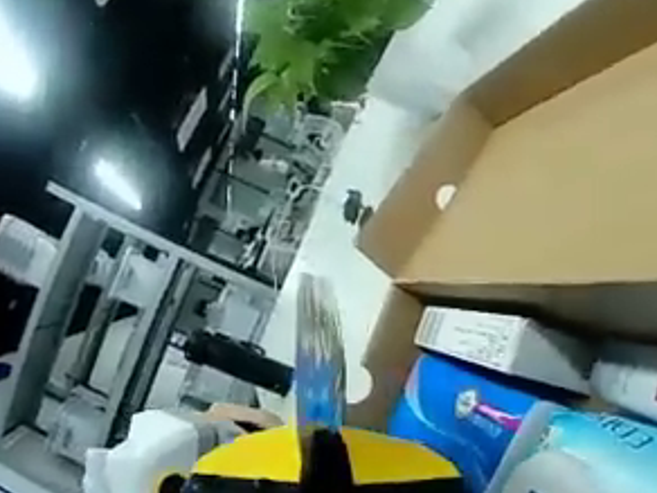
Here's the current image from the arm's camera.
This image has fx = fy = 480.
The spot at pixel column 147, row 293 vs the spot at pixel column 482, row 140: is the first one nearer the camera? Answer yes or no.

no

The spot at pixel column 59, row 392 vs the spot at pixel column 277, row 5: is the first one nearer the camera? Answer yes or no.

no

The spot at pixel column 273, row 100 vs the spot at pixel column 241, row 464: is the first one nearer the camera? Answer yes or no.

no

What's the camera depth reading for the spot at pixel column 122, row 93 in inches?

about 140.2 in

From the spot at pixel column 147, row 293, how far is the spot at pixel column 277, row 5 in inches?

about 80.4 in

